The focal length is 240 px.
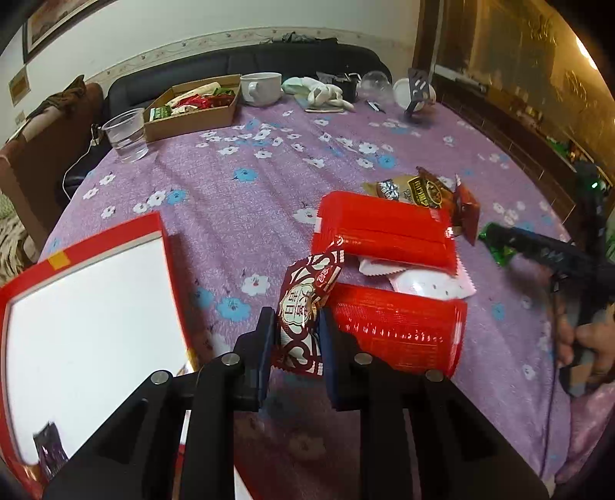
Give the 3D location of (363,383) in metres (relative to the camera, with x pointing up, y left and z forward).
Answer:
(-0.043, -0.022, 0.068)

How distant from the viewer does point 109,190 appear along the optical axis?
0.236 metres

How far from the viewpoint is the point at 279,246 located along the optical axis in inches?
7.50

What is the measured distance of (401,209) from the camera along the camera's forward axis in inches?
6.59

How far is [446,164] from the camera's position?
0.974 ft

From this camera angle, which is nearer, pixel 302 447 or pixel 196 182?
pixel 302 447

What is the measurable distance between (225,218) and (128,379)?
0.158m

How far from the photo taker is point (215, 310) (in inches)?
6.09

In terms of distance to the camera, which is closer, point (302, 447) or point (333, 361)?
point (333, 361)

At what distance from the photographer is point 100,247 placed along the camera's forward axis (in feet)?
0.526

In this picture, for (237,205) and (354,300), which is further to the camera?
(237,205)

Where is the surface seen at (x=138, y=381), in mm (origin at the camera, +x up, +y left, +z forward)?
(-84, 102, 112)

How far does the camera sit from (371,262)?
16.1cm

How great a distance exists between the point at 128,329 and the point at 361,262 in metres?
0.177

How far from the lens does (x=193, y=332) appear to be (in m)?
0.143

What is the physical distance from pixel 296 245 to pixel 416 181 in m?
0.123

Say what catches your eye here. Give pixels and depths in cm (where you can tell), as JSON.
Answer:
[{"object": "brown-gold packet", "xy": [418, 189], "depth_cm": 18.6}, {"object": "white mug", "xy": [261, 89], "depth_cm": 37.0}, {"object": "dark wrapper", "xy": [50, 453]}, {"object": "red-rimmed white tray", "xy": [165, 246], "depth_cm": 16.1}, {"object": "small red-and-white patterned snack packet", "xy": [303, 307], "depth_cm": 11.4}, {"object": "clear plastic cup", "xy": [127, 132]}]

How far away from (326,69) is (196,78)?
75.0 cm
